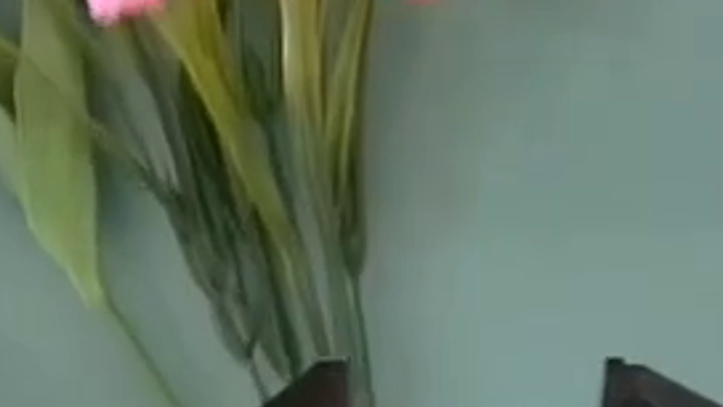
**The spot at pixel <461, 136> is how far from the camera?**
19.3 cm

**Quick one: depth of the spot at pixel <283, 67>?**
19.0 cm

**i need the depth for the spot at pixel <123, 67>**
19.7 cm

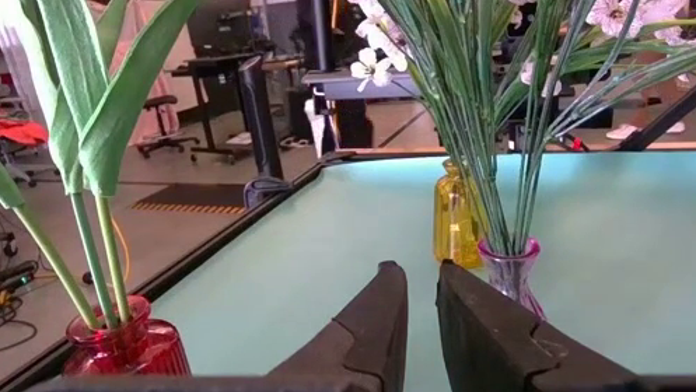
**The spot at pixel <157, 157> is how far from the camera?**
498.3 cm

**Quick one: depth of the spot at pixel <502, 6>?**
21.9 cm

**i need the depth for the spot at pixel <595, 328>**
35.2 cm

